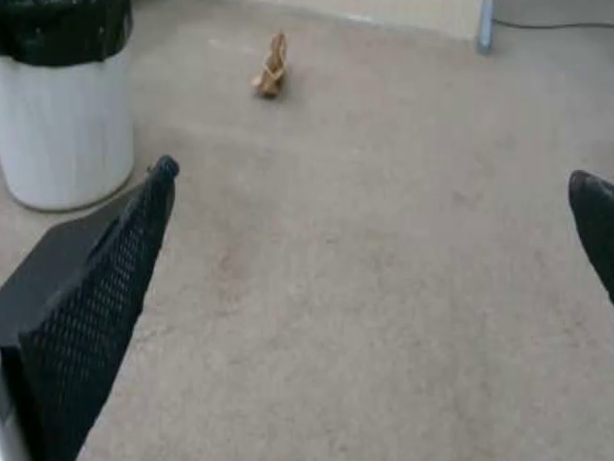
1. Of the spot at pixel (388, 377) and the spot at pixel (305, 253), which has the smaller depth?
the spot at pixel (388, 377)
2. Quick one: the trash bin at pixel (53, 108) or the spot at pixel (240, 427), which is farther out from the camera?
the trash bin at pixel (53, 108)
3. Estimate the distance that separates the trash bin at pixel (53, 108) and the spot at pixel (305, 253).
around 15.3 inches
